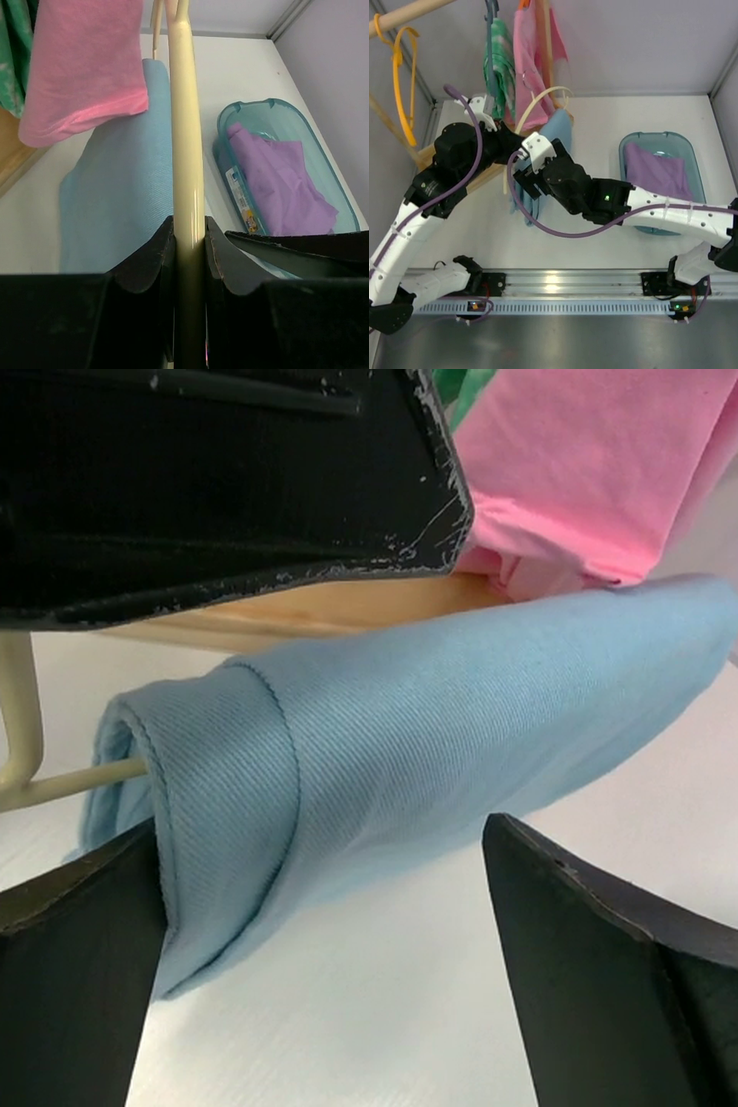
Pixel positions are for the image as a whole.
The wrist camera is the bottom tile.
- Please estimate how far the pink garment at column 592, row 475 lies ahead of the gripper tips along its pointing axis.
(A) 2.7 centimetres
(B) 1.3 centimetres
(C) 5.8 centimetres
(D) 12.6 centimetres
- D
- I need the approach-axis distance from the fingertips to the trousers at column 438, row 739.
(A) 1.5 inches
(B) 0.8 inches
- B
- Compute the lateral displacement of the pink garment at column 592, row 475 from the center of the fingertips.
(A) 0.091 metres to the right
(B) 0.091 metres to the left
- A
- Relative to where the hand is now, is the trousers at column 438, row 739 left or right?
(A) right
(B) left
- A
